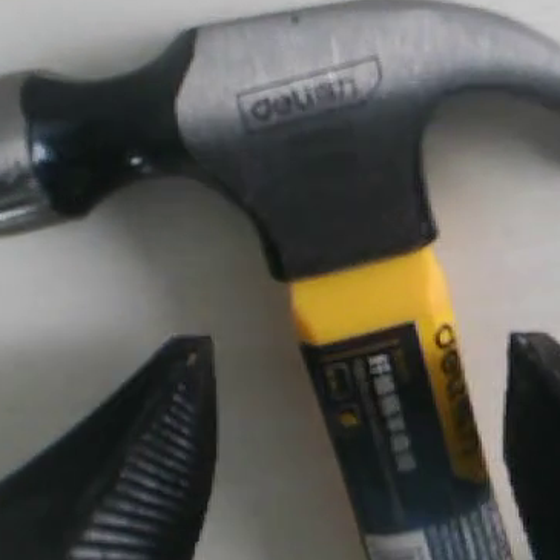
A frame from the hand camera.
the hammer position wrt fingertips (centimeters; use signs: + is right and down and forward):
-0.9, -4.5, 0.0
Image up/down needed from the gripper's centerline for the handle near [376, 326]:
up
